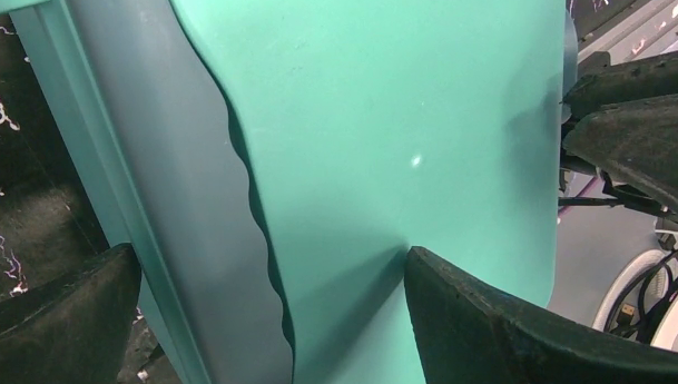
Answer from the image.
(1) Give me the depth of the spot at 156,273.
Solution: Roughly 10.9 centimetres.
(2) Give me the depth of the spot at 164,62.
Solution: Roughly 8.9 centimetres.
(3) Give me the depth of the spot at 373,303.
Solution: Roughly 14.5 centimetres.
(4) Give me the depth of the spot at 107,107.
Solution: Roughly 8.8 centimetres.
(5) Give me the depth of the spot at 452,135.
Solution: Roughly 14.9 centimetres.
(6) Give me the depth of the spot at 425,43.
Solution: Roughly 13.2 centimetres.
